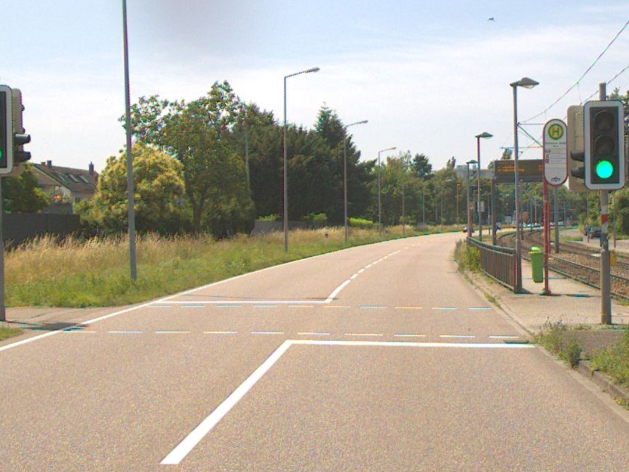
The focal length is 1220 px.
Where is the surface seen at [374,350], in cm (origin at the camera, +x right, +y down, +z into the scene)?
(75, 136, 1516)

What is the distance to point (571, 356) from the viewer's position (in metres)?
13.9

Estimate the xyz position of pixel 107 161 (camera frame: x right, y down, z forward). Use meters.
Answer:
(-11.20, -3.87, 67.21)

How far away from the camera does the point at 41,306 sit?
78.6ft

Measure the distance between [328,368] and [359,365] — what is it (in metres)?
0.51

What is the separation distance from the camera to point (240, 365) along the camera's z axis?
1355cm

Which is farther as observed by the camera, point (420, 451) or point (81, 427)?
point (81, 427)

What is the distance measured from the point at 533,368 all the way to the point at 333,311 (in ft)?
29.7

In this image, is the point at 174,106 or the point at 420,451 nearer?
the point at 420,451

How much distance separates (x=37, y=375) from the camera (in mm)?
12816

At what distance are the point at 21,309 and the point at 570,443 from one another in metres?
16.3

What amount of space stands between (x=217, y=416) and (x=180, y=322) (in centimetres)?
968

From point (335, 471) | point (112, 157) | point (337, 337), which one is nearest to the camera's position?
point (335, 471)

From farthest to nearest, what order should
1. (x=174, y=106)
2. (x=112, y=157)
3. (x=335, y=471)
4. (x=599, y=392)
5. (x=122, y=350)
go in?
(x=174, y=106) > (x=112, y=157) > (x=122, y=350) > (x=599, y=392) > (x=335, y=471)

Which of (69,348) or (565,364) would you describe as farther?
(69,348)

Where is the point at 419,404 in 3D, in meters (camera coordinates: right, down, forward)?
(0.91, 1.40, 10.60)

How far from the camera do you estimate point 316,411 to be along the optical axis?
10.3m

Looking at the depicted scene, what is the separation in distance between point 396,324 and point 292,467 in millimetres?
11858

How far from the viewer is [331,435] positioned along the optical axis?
907 centimetres

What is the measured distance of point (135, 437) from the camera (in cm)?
890

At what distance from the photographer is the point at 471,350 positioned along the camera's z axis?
50.1ft

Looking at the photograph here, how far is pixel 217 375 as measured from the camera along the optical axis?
41.6 feet

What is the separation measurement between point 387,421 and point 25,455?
2.75 metres
